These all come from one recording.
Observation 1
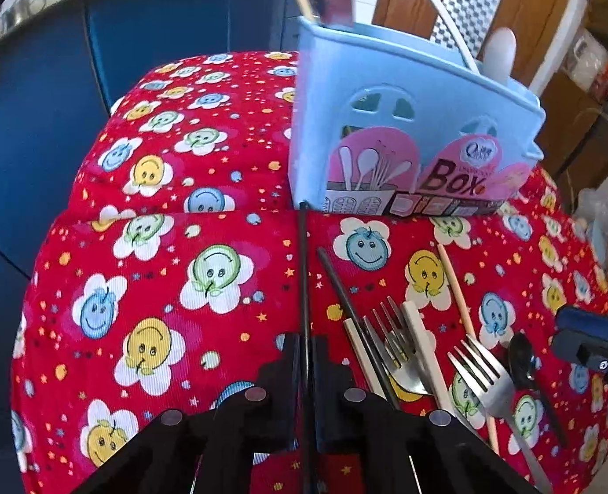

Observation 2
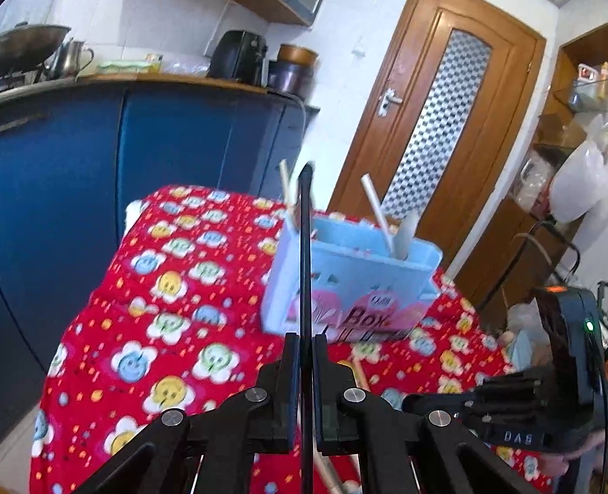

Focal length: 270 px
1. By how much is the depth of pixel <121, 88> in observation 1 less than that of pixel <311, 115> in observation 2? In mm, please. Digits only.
1085
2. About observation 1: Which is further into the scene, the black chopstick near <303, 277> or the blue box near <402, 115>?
black chopstick
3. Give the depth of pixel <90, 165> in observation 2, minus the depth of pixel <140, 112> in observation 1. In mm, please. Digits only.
239
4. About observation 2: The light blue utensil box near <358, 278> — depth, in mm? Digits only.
239
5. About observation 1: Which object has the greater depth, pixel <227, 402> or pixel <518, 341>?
pixel <518, 341>
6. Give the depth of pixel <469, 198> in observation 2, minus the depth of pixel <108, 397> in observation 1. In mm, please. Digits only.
1281
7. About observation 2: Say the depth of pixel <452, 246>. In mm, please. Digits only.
1512
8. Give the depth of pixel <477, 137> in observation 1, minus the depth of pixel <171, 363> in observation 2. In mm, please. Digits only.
-73
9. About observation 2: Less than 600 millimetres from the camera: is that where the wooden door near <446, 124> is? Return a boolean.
false
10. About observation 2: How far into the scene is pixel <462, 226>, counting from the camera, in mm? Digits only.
1445
